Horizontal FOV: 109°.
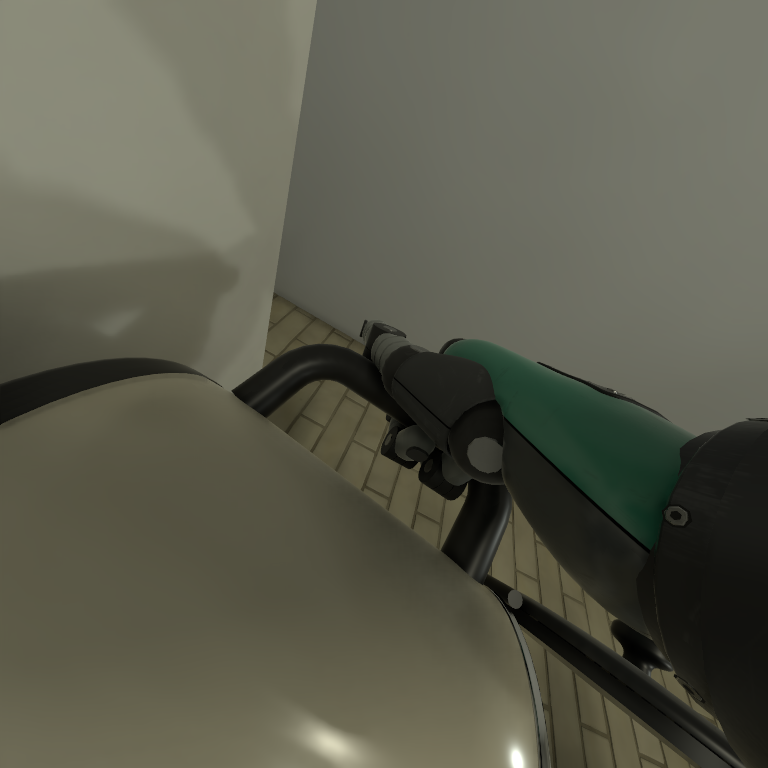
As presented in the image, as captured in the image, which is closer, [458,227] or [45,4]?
[45,4]

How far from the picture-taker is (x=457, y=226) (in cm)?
62.1

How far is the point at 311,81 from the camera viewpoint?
21.13 inches

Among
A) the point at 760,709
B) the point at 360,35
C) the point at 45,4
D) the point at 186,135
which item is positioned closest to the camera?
the point at 760,709

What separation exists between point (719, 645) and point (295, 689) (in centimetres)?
8.4

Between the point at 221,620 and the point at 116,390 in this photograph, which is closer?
the point at 221,620

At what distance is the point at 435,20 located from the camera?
0.445 metres

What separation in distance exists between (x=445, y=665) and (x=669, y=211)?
0.775 m

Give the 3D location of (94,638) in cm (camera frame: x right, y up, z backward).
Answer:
(-6.4, -5.6, -6.0)

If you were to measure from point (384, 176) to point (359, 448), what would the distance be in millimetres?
624

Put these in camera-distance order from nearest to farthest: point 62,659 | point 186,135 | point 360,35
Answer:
1. point 62,659
2. point 186,135
3. point 360,35

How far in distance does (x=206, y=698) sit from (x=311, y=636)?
0.94 inches

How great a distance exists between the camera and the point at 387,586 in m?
0.091

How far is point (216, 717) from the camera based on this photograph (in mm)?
61

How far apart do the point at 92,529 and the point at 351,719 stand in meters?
0.080

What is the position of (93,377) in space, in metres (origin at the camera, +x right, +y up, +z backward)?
(-0.099, 0.002, -0.094)

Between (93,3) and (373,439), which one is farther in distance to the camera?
(373,439)

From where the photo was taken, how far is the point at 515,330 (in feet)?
2.416

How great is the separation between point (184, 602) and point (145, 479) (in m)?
0.035

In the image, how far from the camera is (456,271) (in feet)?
2.245

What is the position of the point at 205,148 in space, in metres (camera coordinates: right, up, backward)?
(-0.097, 0.129, -0.150)

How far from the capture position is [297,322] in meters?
0.855

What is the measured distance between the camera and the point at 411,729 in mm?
71
